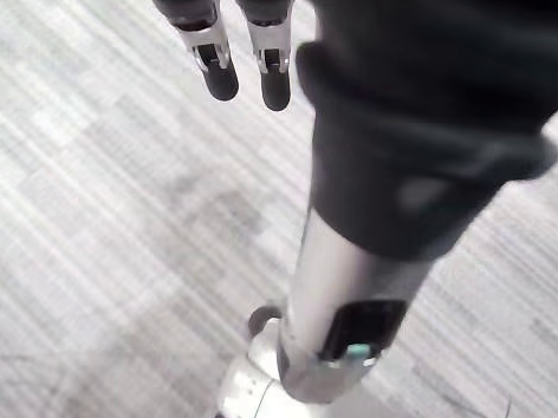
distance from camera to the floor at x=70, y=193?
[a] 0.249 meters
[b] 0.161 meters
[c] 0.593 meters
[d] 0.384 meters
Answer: c
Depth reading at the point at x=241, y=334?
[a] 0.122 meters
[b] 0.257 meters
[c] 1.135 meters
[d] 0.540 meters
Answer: d
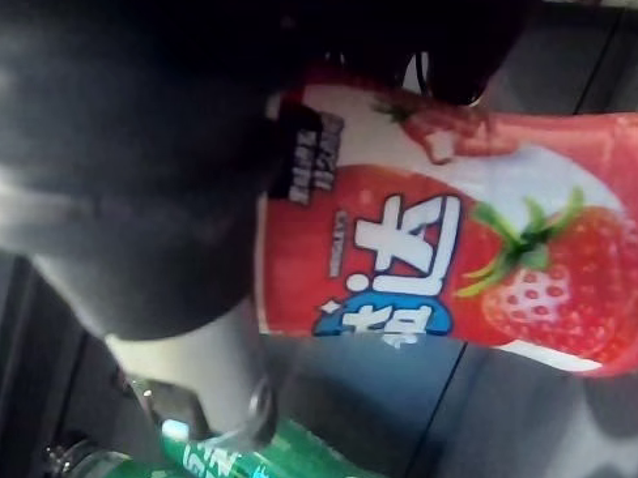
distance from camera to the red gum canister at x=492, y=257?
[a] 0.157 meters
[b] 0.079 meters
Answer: b
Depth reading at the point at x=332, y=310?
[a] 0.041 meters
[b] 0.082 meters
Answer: b
